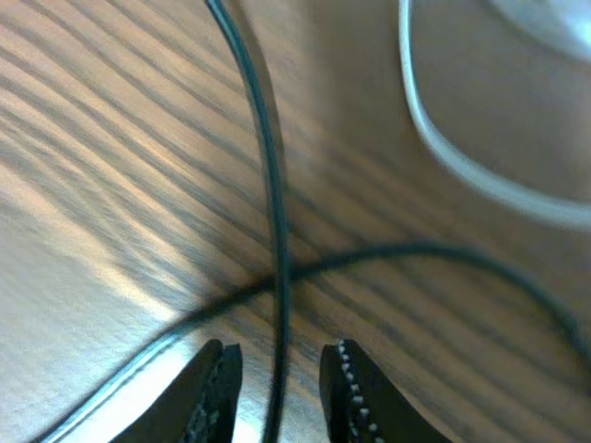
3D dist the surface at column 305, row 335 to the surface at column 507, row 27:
0.12 m
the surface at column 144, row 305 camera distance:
0.12 m
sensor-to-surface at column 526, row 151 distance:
0.14 m
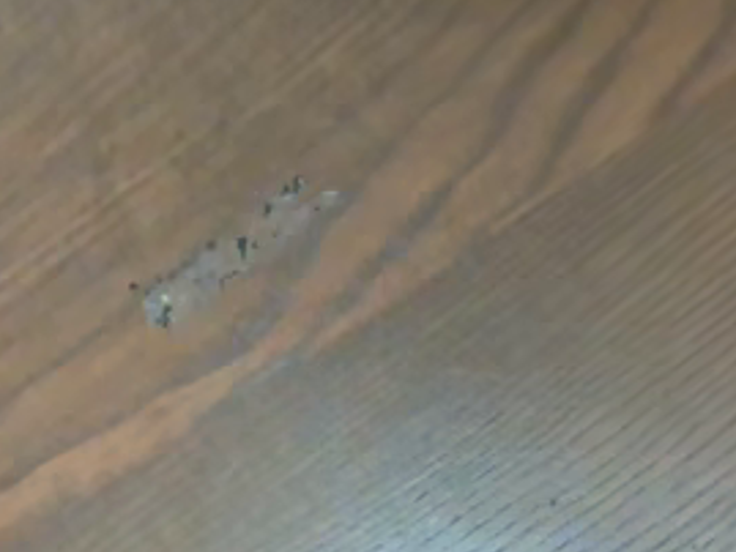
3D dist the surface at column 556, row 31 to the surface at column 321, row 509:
0.19 m
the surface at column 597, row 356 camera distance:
0.30 m
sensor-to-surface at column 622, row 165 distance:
0.30 m
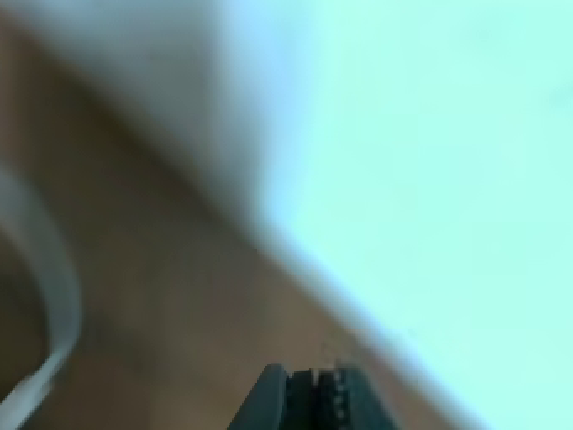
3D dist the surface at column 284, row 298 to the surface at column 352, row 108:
0.09 m
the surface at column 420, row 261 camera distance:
0.23 m
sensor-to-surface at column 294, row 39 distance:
0.18 m
